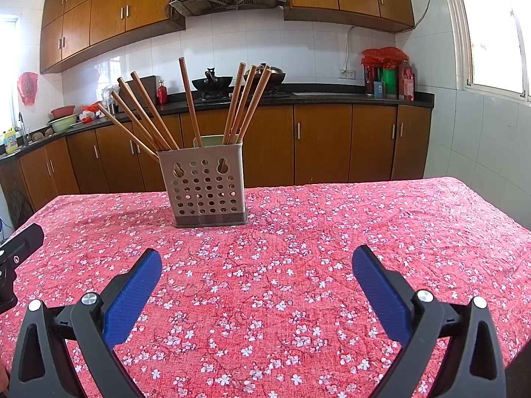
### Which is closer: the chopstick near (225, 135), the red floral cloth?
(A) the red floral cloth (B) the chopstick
A

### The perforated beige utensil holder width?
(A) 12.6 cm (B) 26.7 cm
A

